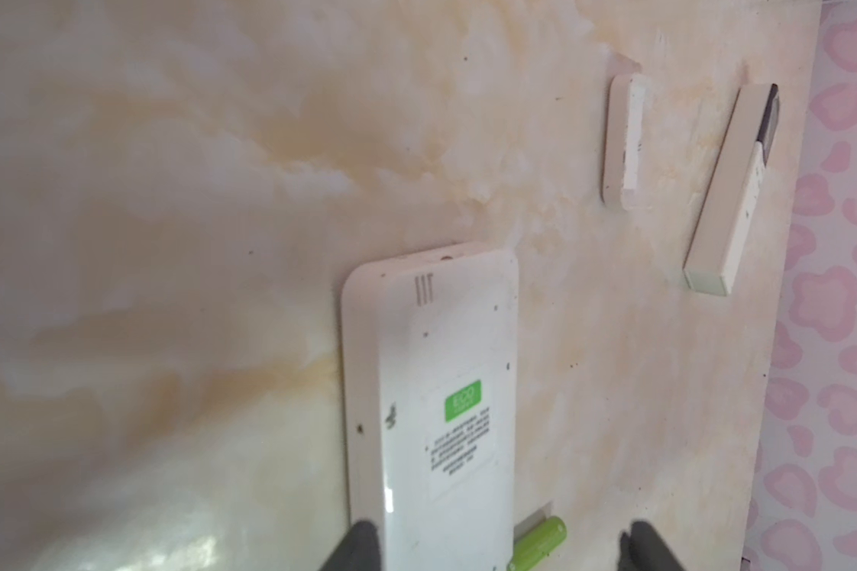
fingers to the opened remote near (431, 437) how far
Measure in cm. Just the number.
4.7

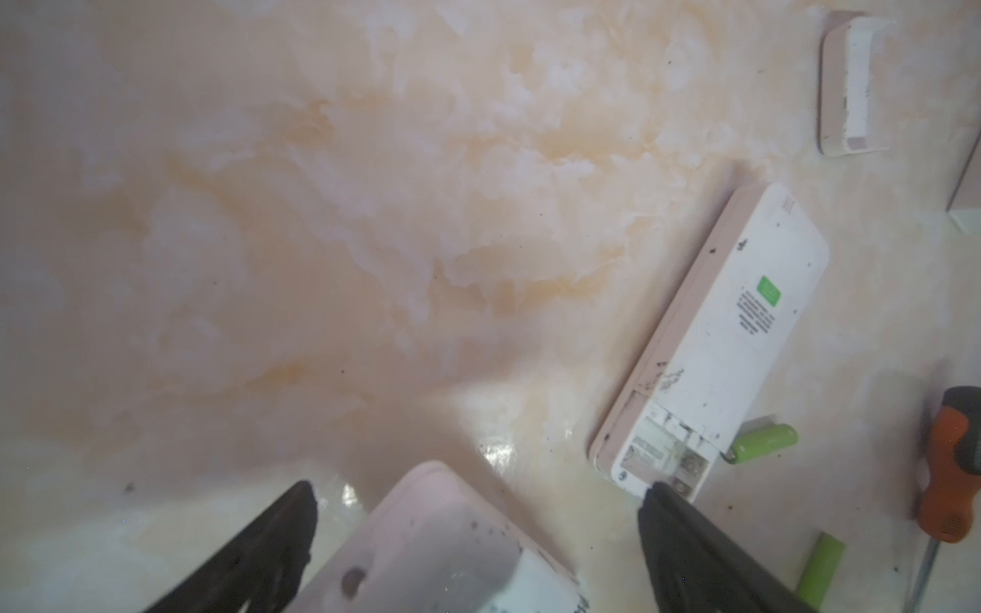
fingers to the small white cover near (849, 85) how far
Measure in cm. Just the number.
23.9

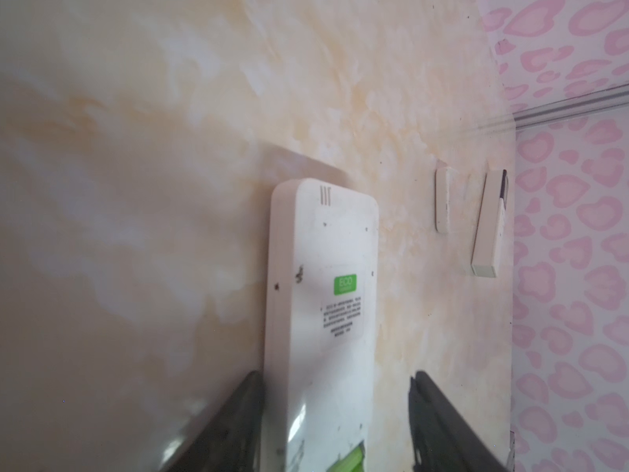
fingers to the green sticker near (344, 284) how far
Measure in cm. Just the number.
3.5

